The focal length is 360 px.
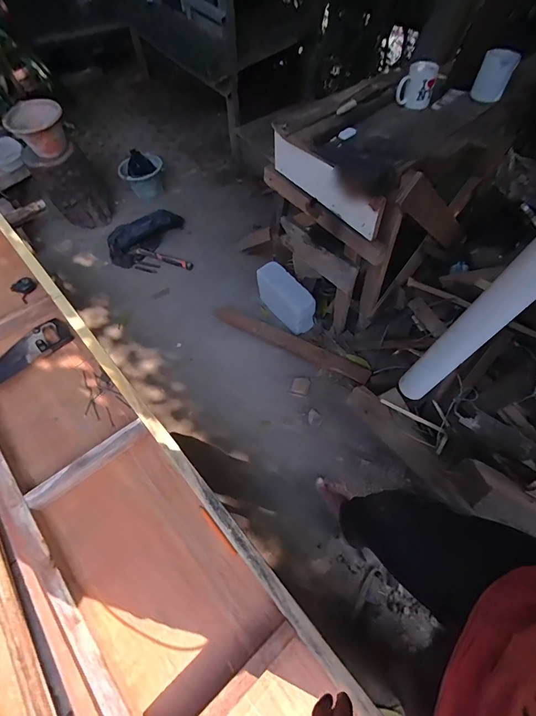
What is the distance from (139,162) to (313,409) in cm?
168.0

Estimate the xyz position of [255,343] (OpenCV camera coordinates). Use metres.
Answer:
(-0.053, -0.063, 1.551)

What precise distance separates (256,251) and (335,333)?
2.068 ft

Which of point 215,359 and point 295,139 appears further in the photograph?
point 215,359

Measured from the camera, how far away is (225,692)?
0.708 metres

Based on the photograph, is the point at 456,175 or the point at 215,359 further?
the point at 215,359

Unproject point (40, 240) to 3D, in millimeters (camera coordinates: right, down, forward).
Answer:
(-1202, -616, 1915)

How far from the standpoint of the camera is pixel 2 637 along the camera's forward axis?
104.0 cm

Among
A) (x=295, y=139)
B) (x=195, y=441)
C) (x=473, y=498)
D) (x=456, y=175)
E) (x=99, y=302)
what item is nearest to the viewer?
(x=473, y=498)

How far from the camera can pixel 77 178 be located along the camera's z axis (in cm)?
174.7

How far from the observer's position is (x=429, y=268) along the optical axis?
4.013 feet

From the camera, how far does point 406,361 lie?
1.209 meters

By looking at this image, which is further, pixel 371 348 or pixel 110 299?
pixel 110 299

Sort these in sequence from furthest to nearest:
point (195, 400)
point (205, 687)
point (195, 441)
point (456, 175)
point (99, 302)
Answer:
1. point (99, 302)
2. point (195, 400)
3. point (195, 441)
4. point (456, 175)
5. point (205, 687)

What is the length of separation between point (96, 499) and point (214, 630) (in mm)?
426

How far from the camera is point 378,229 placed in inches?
37.73

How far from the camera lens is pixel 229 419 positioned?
1.466 metres

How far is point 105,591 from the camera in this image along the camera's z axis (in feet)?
2.780

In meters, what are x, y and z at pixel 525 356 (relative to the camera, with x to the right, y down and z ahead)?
(0.734, -0.006, 1.037)

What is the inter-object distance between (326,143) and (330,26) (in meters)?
1.701

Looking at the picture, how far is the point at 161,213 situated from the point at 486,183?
140.3 centimetres

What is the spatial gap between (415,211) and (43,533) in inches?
49.68

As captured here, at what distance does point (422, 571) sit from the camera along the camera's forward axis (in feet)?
2.313
